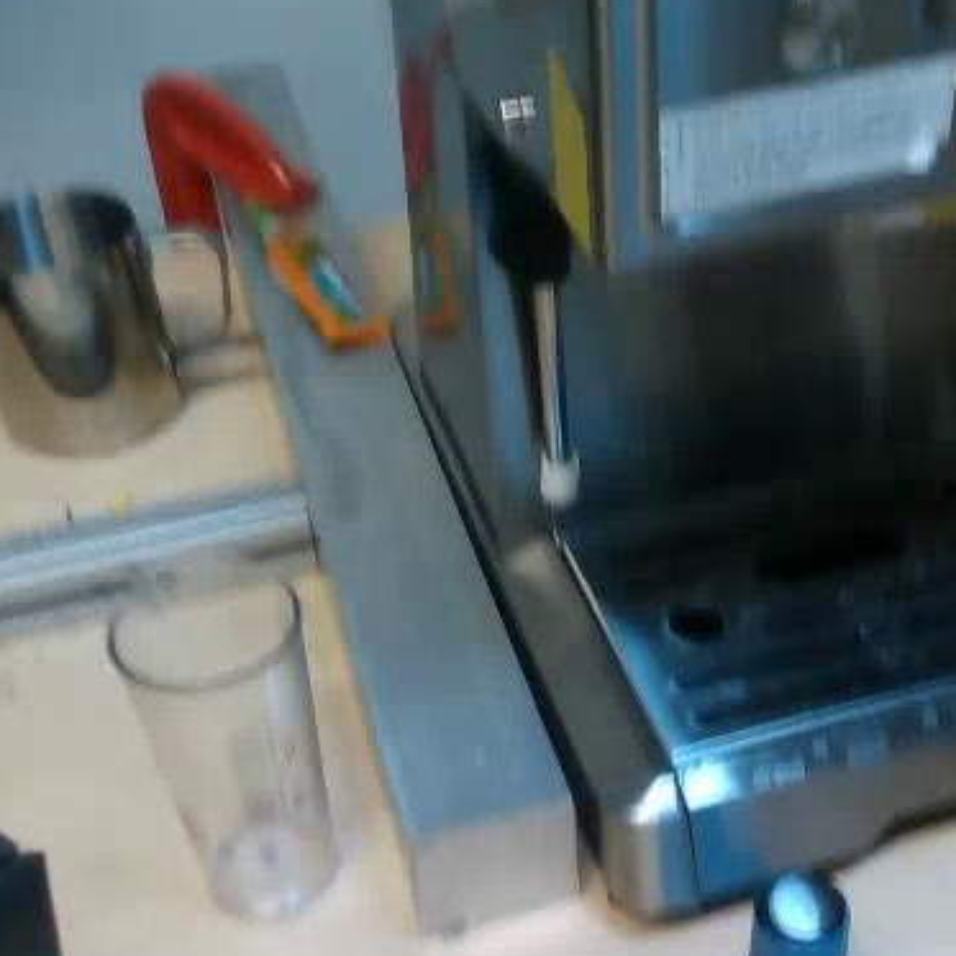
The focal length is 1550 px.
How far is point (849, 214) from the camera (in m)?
0.355
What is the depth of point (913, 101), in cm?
34.2
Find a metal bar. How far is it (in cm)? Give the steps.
Position in the image: (49, 577)
Endpoints: (14, 539), (33, 630)
Span in the image = √((33 - 14)² + (630 - 539)²) = 93 px
Actual span ≈ 3.5 cm
Depth = focal length · actual span / span in the image = 1550 · 3.5 / 93 = 58.3 cm
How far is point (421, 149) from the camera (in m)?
0.527
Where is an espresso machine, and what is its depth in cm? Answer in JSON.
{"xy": [893, 465], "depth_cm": 56.4}
